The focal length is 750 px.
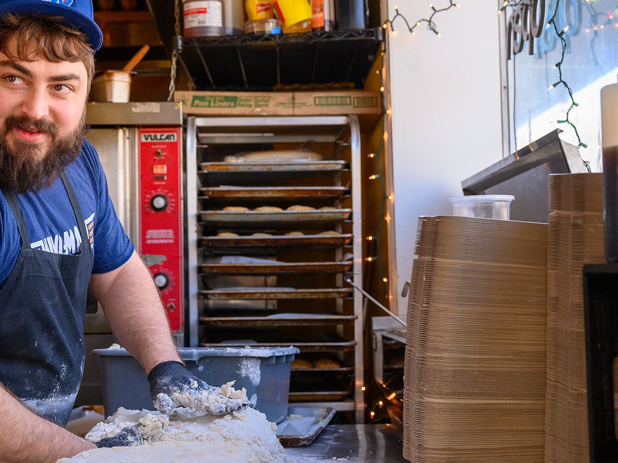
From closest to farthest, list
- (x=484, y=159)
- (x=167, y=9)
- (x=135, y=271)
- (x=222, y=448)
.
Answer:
(x=222, y=448) < (x=135, y=271) < (x=484, y=159) < (x=167, y=9)

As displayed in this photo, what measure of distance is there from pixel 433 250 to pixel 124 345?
3.21ft

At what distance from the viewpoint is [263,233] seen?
3.30 metres

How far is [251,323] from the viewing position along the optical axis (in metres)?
2.99

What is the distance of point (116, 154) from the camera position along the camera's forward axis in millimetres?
3108

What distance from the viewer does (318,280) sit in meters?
3.75

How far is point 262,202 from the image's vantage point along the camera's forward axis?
326cm

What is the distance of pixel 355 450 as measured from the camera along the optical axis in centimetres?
172

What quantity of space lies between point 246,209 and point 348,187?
17.8 inches

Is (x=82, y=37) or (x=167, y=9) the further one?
(x=167, y=9)

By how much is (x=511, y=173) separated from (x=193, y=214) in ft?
4.26

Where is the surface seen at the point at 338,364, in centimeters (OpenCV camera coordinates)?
(12, 56, 313)

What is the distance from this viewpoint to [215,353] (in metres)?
1.88

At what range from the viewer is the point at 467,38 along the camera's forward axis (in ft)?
10.3

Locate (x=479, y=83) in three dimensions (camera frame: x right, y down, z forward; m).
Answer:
(0.68, -0.59, 3.12)

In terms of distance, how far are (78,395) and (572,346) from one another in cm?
232

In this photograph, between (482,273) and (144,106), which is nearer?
(482,273)

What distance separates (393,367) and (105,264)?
1.13 metres

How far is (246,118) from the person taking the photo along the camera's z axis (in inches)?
127

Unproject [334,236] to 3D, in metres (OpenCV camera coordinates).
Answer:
(0.10, 0.02, 3.09)

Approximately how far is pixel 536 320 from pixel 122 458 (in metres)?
0.68

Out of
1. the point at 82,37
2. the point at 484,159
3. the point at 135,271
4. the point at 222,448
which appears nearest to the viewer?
the point at 222,448

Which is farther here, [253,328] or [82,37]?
[253,328]
